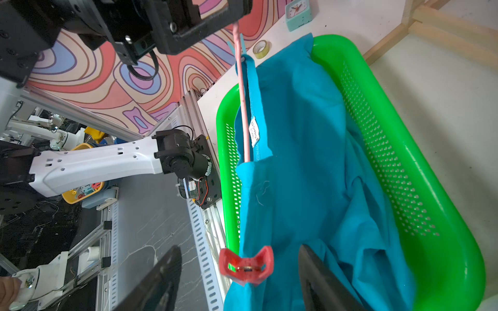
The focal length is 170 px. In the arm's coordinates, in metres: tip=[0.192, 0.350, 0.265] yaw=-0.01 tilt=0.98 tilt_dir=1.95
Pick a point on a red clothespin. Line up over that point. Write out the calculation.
Red clothespin: pixel (246, 266)
Spot straight below the gripper: (268, 252)
Error right in the image ≈ -0.016 m
Error up in the image ≈ -0.009 m
Image right, in the arm's axes = (cos(yaw), sin(yaw)) = (cos(-0.01), sin(-0.01)) = (1.000, -0.010)
Image up, in the arm's axes = (-sin(yaw), cos(yaw)) = (0.010, 1.000)
Move = error right × image right + error up × image up = -0.016 × (1.000, -0.010) + (-0.009) × (0.010, 1.000) = (-0.016, -0.009) m
New position = tip + move = (0.192, 0.350) + (-0.016, -0.009) = (0.176, 0.341) m
Length of the move = √((-0.016)² + (-0.009)²) = 0.018 m
Already lined up (within 0.02 m)? 0.018 < 0.02, so yes
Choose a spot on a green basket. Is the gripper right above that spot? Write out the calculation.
Green basket: pixel (430, 188)
Spot straight below the gripper: (268, 252)
Error right in the image ≈ 0.131 m
Error up in the image ≈ 0.052 m
Image right, in the arm's axes = (cos(yaw), sin(yaw)) = (cos(-0.01), sin(-0.01)) = (1.000, -0.010)
Image up, in the arm's axes = (-sin(yaw), cos(yaw)) = (0.010, 1.000)
Move = error right × image right + error up × image up = 0.131 × (1.000, -0.010) + 0.052 × (0.010, 1.000) = (0.132, 0.051) m
New position = tip + move = (0.192, 0.350) + (0.132, 0.051) = (0.324, 0.401) m
Length of the move = √(0.132² + 0.051²) = 0.142 m
Lined up (within 0.02 m)? 0.142 ≥ 0.02, so no
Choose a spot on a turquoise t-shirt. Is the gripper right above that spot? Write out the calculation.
Turquoise t-shirt: pixel (309, 161)
Spot straight below the gripper: (268, 252)
Error right in the image ≈ 0.015 m
Error up in the image ≈ 0.115 m
Image right, in the arm's axes = (cos(yaw), sin(yaw)) = (cos(-0.01), sin(-0.01)) = (1.000, -0.010)
Image up, in the arm's axes = (-sin(yaw), cos(yaw)) = (0.010, 1.000)
Move = error right × image right + error up × image up = 0.015 × (1.000, -0.010) + 0.115 × (0.010, 1.000) = (0.016, 0.115) m
New position = tip + move = (0.192, 0.350) + (0.016, 0.115) = (0.208, 0.465) m
Length of the move = √(0.016² + 0.115²) = 0.116 m
Lined up (within 0.02 m)? 0.116 ≥ 0.02, so no
